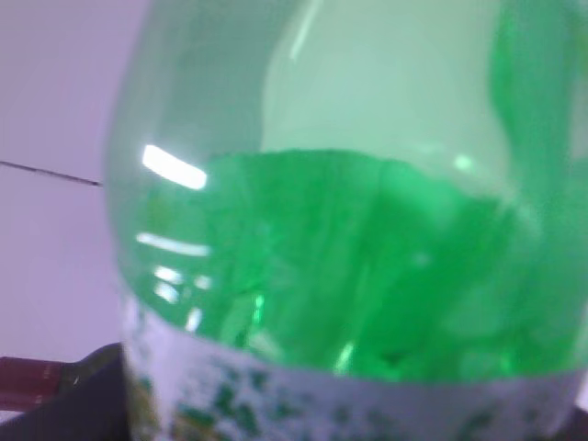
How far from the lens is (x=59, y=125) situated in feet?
1.137

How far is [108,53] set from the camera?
13.30 inches

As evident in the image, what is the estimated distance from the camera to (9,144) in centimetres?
34.5

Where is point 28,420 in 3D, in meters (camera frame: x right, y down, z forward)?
(-0.039, 0.031, 0.065)

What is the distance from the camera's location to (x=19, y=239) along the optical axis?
1.208 feet

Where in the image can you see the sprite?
(349, 276)

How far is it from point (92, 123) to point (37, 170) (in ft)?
0.189

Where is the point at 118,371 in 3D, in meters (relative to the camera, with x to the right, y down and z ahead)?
(-0.032, 0.029, 0.081)

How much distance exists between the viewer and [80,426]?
0.208 ft

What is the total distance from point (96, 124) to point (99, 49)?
0.056m

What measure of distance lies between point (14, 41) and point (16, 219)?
0.135 metres

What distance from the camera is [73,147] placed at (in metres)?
0.354

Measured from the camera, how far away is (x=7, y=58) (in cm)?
33.0

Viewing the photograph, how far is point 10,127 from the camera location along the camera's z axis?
1.121 ft
